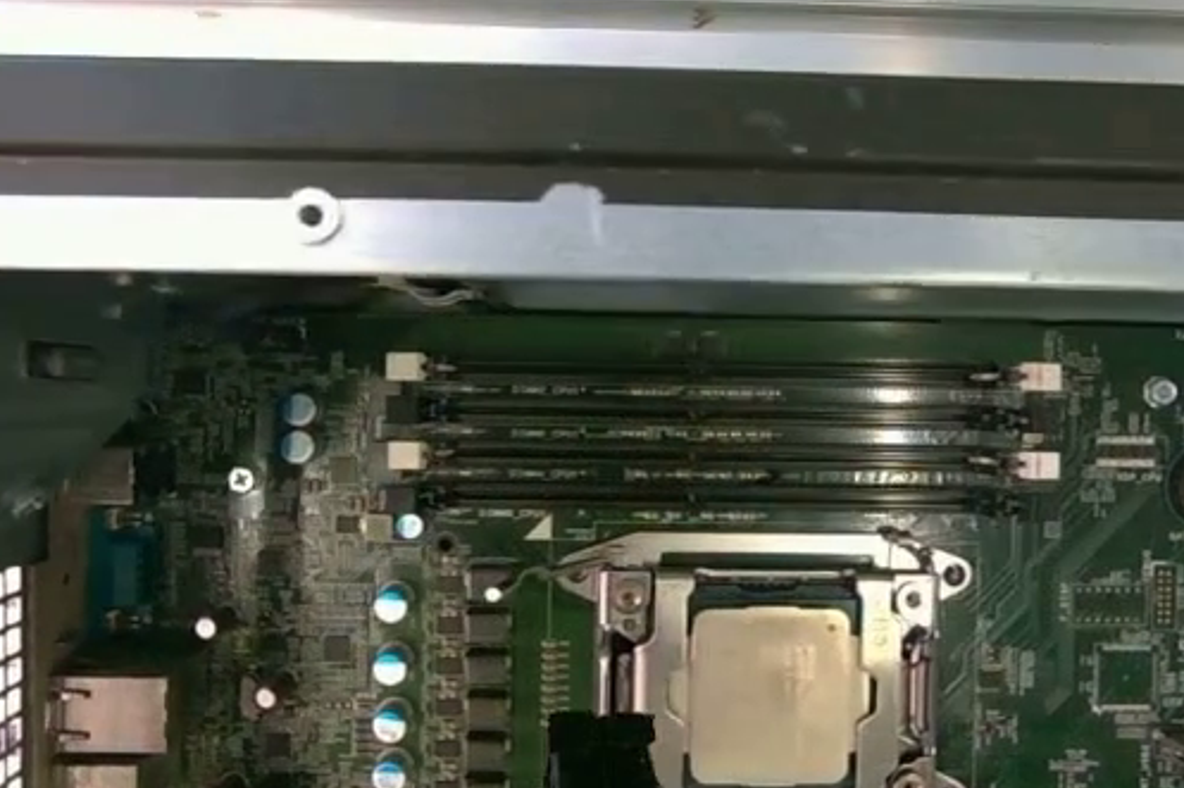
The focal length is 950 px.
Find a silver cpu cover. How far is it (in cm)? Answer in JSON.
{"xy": [775, 651], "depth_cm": 22.6}
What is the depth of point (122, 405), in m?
0.181
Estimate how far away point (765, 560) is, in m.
0.231
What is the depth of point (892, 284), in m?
0.085
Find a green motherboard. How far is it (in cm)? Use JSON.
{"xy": [375, 489], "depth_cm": 23.1}
